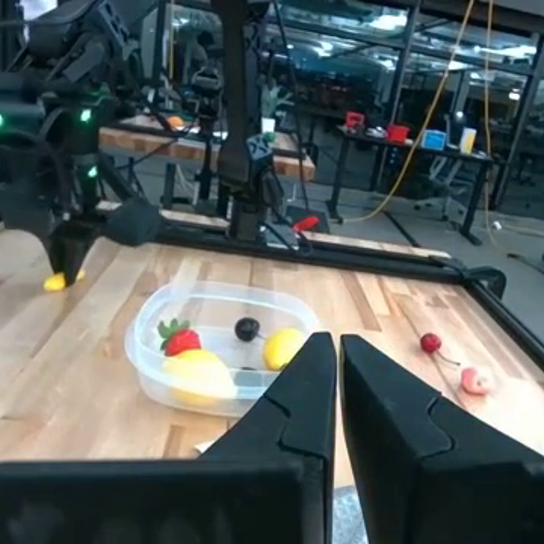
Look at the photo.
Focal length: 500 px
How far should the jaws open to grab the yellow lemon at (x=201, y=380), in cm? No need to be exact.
approximately 4 centimeters

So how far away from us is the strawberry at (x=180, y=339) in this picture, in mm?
approximately 429 millimeters

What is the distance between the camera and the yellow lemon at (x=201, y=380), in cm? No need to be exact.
approximately 38 centimeters

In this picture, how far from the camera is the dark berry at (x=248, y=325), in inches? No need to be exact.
approximately 20 inches

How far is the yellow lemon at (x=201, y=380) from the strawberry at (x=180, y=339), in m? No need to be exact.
approximately 0.06 meters

